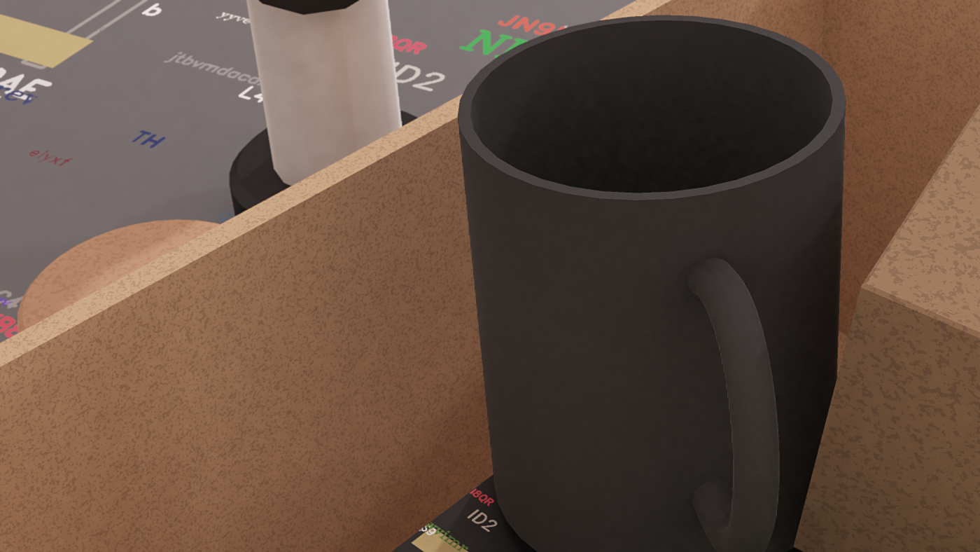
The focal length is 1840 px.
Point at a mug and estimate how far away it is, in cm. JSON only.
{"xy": [652, 279], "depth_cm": 40.8}
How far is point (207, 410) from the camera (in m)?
0.497
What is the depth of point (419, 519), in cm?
58.3
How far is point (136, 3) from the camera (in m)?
0.960
